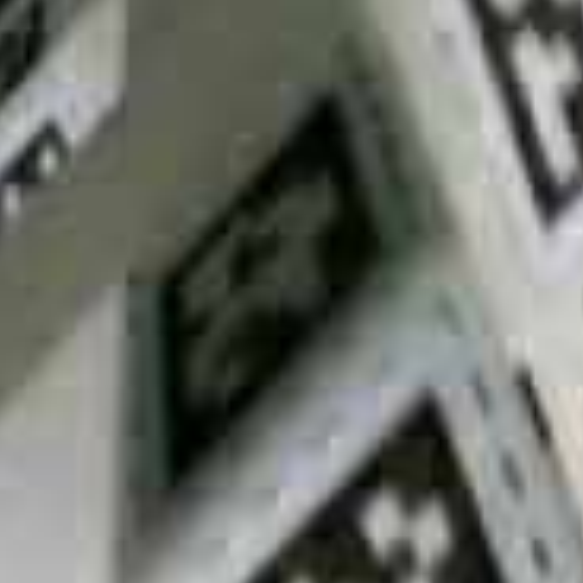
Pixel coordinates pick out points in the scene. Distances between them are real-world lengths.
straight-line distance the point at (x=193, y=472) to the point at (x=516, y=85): 1.8 inches.
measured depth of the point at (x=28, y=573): 4.4 inches.
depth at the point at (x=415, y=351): 2.9 inches.
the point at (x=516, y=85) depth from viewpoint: 4.1 inches.
